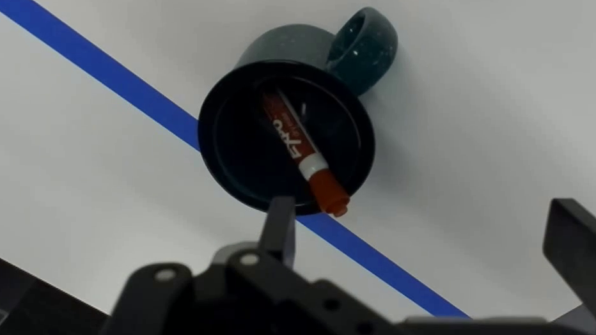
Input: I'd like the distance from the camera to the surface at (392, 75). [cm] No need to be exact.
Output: Maybe 34 centimeters.
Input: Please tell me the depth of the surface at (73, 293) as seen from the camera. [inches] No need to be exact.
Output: 20 inches, roughly.
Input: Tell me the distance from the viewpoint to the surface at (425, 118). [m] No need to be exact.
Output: The camera is 0.35 meters from the surface at (425, 118).
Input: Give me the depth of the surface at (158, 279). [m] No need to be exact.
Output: Depth: 0.11 meters.
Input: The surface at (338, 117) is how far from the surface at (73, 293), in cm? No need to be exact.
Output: Straight line: 36 centimeters.
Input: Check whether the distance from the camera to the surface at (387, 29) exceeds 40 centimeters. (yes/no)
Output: no
